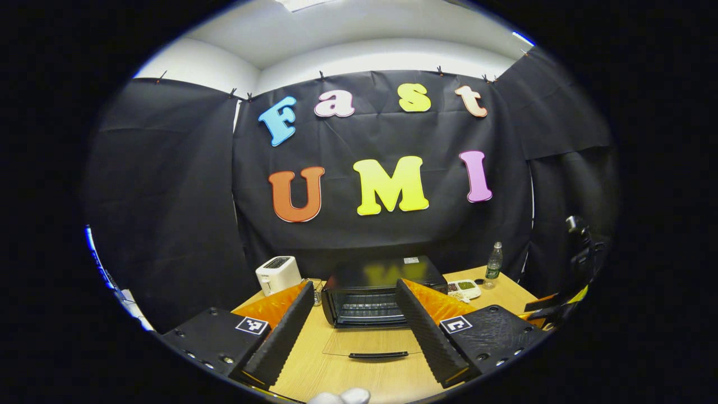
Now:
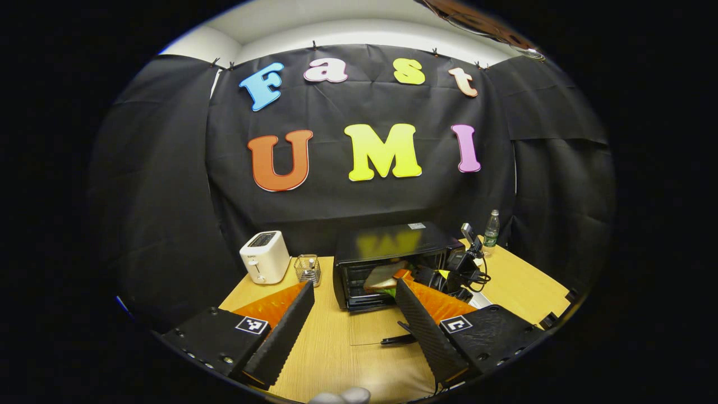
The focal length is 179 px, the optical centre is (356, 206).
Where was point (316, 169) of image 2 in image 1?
[327, 204]
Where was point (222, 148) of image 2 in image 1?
[246, 180]
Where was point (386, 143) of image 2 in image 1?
[393, 178]
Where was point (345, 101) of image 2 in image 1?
[354, 136]
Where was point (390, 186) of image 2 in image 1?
[397, 219]
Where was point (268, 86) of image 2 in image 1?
[284, 122]
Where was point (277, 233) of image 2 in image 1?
[291, 258]
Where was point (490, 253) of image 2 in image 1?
[493, 284]
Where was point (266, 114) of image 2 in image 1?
[283, 150]
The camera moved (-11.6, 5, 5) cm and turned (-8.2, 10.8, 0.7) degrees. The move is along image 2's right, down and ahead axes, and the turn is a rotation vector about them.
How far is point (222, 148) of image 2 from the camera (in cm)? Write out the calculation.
Match in image 1: (246, 180)
Lens distortion: too large to triangulate
Estimated depth ~ 65.4 cm
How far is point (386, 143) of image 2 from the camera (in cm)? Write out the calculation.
Match in image 1: (393, 178)
Lens distortion: too large to triangulate
Estimated depth ~ 75.1 cm
